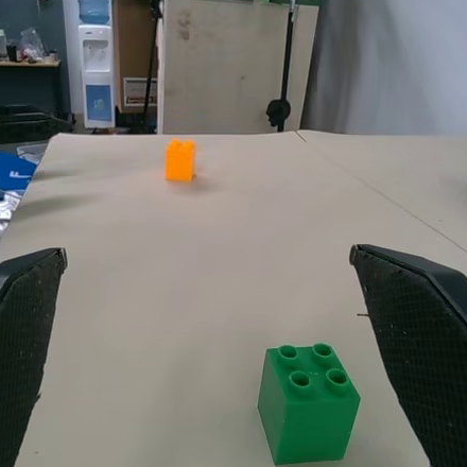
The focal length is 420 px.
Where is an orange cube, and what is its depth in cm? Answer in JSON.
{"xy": [179, 163], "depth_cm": 48.0}
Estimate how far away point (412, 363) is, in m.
0.08
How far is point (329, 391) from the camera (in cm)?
17.1
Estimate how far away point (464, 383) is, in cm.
6.4
